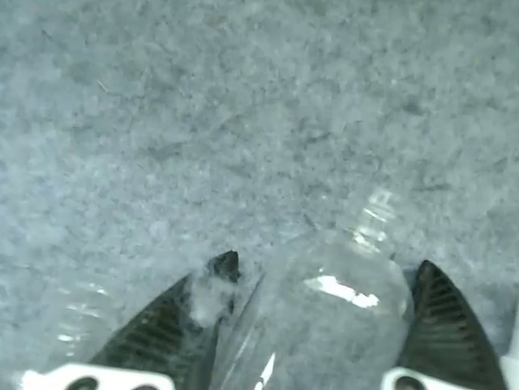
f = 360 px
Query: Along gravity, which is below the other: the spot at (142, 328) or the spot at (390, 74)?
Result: Of the spot at (142, 328) and the spot at (390, 74), the spot at (390, 74) is lower.
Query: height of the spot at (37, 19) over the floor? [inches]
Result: Relative to the floor, the height of the spot at (37, 19) is 0.0 inches.
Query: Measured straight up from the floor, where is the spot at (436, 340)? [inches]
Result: Relative to the floor, the height of the spot at (436, 340) is 1.3 inches.
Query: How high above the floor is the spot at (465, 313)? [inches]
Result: Measured up from the floor, the spot at (465, 313) is at 1.0 inches.
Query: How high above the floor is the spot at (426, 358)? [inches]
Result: The spot at (426, 358) is 1.4 inches above the floor.
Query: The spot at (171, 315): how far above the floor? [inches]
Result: The spot at (171, 315) is 1.1 inches above the floor.
